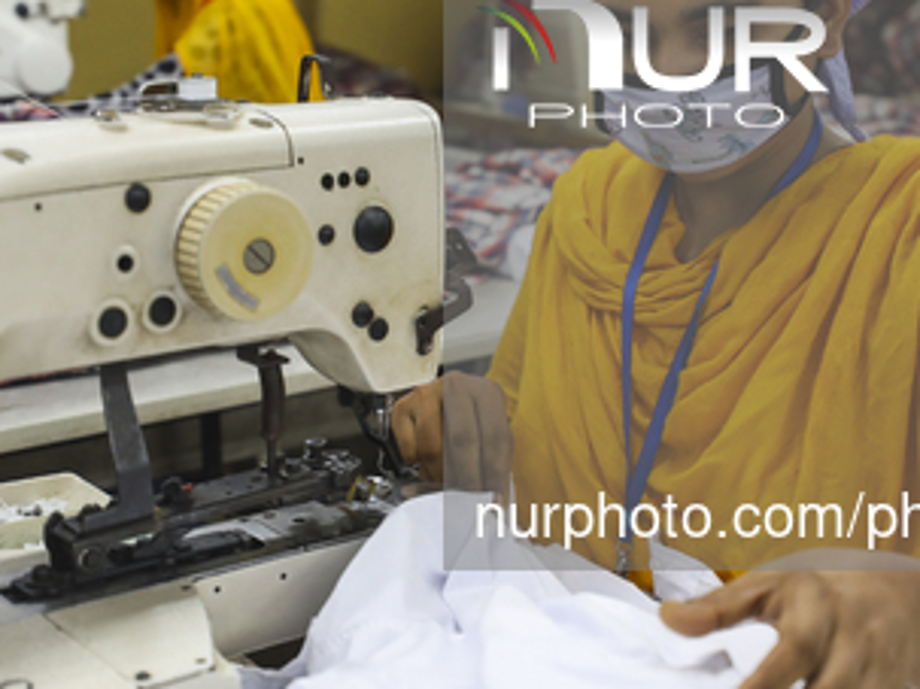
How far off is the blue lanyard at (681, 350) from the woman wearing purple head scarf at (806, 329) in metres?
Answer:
around 0.09 m
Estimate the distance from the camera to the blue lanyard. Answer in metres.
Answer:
around 1.29 m
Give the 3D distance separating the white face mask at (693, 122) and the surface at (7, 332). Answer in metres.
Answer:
around 0.44 m
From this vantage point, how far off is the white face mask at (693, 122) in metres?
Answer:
around 1.25 m
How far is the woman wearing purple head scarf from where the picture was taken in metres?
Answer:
around 1.25 m
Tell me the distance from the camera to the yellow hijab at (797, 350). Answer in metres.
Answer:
around 1.25 m
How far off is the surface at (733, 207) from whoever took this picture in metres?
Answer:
around 1.28 m
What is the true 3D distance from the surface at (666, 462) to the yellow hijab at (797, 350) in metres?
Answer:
around 0.12 m
